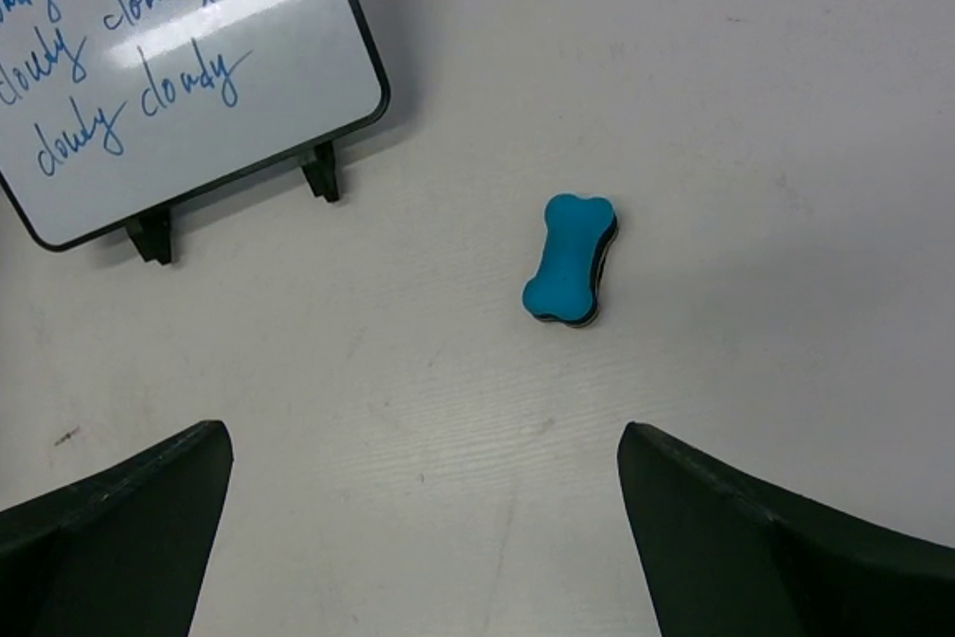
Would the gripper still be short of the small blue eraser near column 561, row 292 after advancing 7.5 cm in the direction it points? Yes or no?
yes

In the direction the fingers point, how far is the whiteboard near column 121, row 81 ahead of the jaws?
About 33.6 cm, forward only.

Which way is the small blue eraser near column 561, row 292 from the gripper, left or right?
The answer is right.

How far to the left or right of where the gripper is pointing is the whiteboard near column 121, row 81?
Roughly 20.2 cm left for the whiteboard near column 121, row 81.

